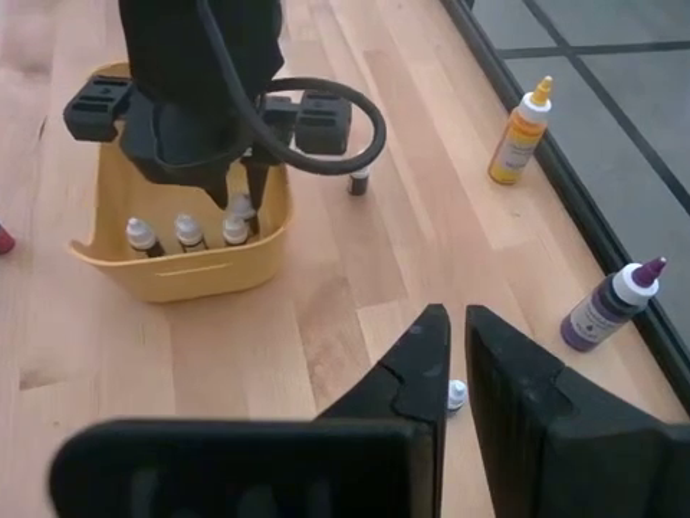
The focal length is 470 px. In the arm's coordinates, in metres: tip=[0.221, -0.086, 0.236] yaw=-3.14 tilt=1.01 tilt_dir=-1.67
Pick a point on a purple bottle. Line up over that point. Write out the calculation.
Purple bottle: at (605, 310)
Where the gripper would land: (362, 509)
Error right in the image ≈ 0.168 m
Error up in the image ≈ 0.128 m
Image right, in the arm's axes = (cos(yaw), sin(yaw)) = (cos(-3.14), sin(-3.14)) = (-1.000, -0.002)
Image up, in the arm's axes = (-sin(yaw), cos(yaw)) = (0.002, -1.000)
Move = error right × image right + error up × image up = 0.168 × (-1.000, -0.002) + 0.128 × (0.002, -1.000) = (-0.168, -0.128) m
Goal = tip + move = (0.221, -0.086) + (-0.168, -0.128) = (0.053, -0.214) m
Length of the move = √((-0.168)² + (-0.128)²) = 0.211 m
Lined up before the move (within 0.02 m)? 0.211 ≥ 0.02, so no
